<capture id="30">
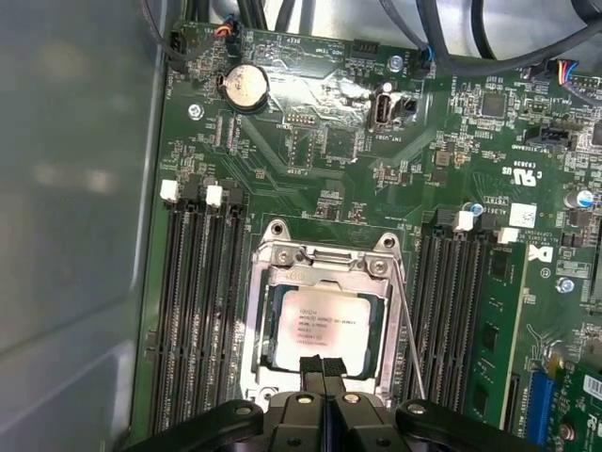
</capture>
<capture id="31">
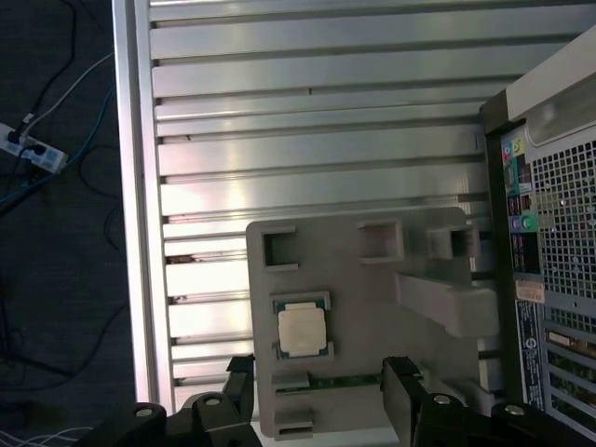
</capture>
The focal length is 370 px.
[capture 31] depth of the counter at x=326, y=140 Approx. 36.9 cm.
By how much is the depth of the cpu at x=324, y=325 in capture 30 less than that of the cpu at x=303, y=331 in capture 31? 15.9 cm.
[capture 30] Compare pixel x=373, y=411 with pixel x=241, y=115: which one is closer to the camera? Pixel x=373, y=411.
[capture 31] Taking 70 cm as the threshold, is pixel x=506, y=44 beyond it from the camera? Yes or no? No.
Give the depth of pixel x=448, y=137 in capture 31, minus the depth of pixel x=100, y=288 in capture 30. 22.3 cm.
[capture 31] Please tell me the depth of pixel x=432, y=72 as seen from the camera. Approx. 37.4 cm.
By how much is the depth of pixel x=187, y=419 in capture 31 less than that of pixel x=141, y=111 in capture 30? 6.6 cm.
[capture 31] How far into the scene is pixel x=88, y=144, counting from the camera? Approx. 117.4 cm.
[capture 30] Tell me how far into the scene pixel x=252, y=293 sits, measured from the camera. Approx. 18.6 cm.
